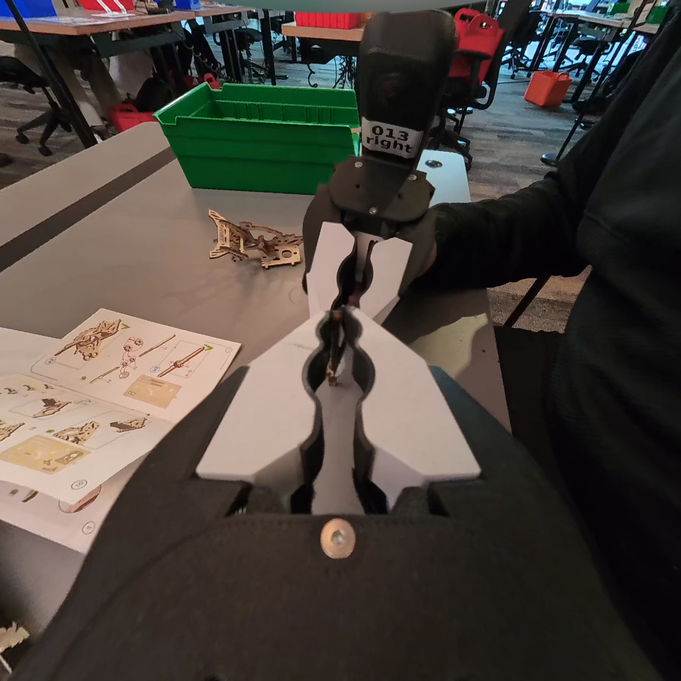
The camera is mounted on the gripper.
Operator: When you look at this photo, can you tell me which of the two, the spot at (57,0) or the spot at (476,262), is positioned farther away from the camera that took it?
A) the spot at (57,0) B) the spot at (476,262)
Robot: A) the spot at (57,0)
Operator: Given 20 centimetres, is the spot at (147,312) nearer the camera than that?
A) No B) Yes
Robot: A) No
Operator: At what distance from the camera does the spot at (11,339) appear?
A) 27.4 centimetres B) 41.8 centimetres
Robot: A) 27.4 centimetres
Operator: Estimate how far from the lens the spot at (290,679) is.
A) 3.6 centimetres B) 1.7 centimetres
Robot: A) 3.6 centimetres
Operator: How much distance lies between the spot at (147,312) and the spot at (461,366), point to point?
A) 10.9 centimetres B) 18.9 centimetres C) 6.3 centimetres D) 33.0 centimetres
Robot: D) 33.0 centimetres
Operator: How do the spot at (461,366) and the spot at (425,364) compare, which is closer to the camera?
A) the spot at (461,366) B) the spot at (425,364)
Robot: B) the spot at (425,364)
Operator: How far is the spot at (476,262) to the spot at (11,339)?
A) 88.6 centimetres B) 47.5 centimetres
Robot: B) 47.5 centimetres
